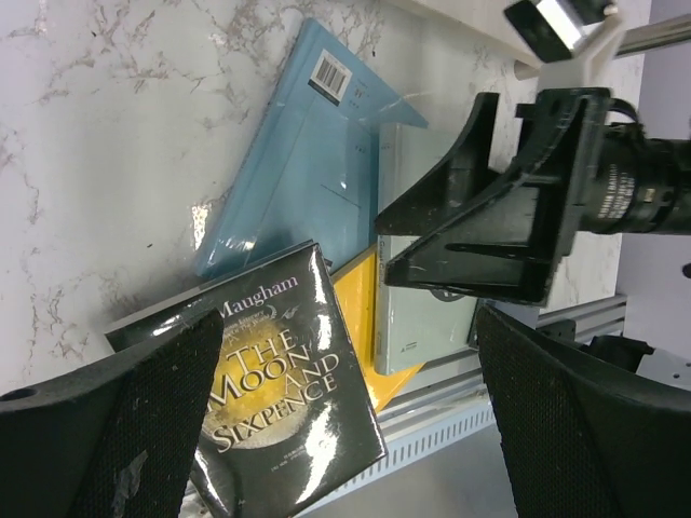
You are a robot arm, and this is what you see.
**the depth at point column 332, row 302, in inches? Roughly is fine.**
13 in

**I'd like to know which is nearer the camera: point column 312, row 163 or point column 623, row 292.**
point column 312, row 163

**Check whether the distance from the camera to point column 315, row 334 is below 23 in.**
yes

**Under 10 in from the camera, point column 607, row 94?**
yes

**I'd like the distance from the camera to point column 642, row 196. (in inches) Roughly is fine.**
9 in

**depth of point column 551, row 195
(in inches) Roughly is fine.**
8 in

